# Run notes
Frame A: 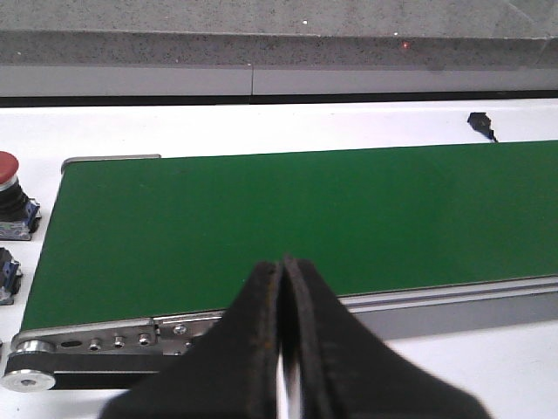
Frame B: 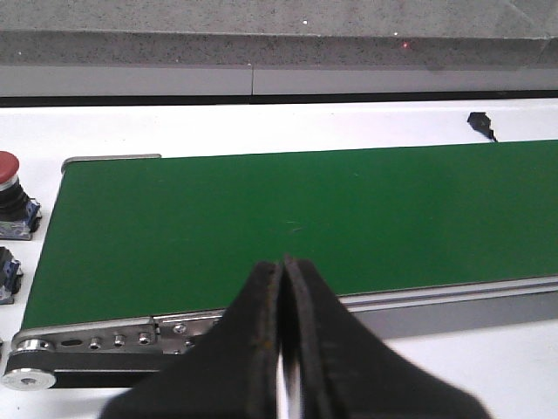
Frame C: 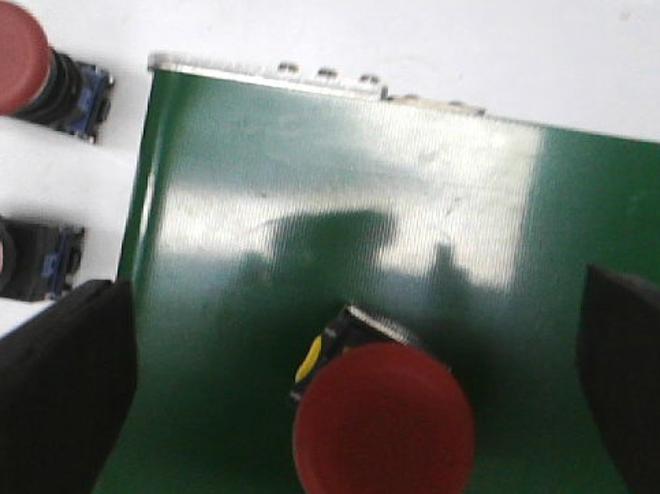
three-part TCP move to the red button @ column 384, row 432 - Right 0.7 cm; down 3.1 cm; forward 1.8 cm
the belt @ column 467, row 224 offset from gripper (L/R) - Right 3.8 cm
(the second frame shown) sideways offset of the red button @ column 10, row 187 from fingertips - Left 21.3 cm
